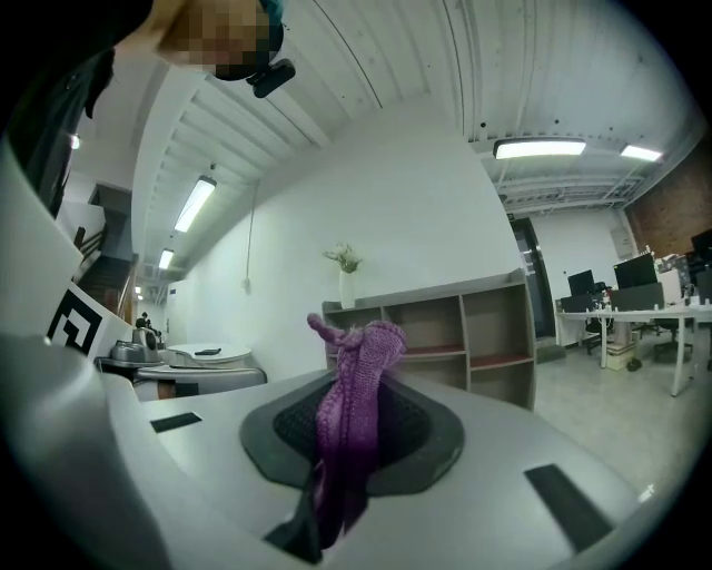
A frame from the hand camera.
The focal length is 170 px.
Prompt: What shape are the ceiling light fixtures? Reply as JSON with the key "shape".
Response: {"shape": "rectangular"}

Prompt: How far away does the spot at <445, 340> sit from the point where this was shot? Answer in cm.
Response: 67.0 cm

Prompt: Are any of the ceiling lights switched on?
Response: Yes, they are on.

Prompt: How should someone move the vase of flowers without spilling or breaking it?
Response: Hold it upright and grip it gently.

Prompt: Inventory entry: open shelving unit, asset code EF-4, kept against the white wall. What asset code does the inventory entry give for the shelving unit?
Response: The shelving unit's asset code is EF-4.

